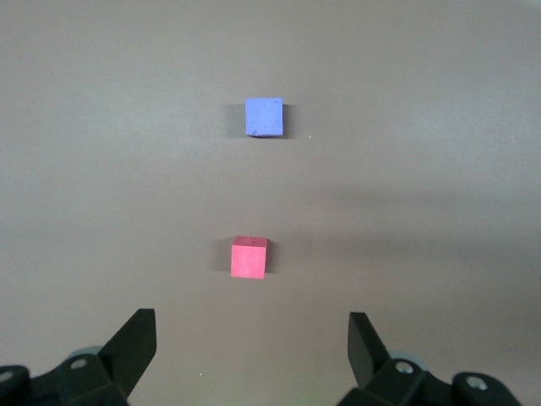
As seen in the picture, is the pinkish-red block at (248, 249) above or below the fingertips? The pinkish-red block at (248, 249) appears above the fingertips in the picture.
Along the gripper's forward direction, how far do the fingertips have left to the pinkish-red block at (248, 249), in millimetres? Around 410mm to go.
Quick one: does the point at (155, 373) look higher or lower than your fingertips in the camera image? The point at (155, 373) is lower in the camera image.
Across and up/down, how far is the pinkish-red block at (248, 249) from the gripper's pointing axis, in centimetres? You'd move 3.3cm left and 5.0cm down.
